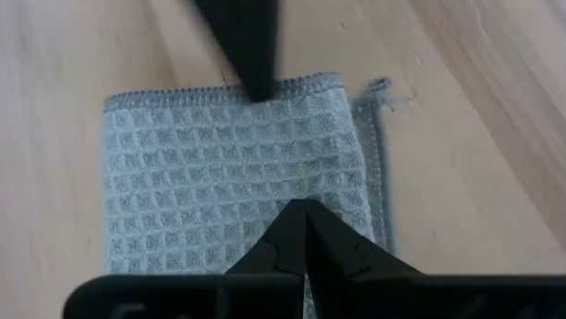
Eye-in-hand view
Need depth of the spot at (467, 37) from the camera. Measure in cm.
about 13.0 cm
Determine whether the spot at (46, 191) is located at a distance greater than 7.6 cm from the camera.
yes
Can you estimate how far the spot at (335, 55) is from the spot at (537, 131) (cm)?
about 8.7 cm
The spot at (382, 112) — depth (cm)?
about 12.8 cm
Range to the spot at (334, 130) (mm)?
about 122 mm
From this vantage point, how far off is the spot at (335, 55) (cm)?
about 13.6 cm
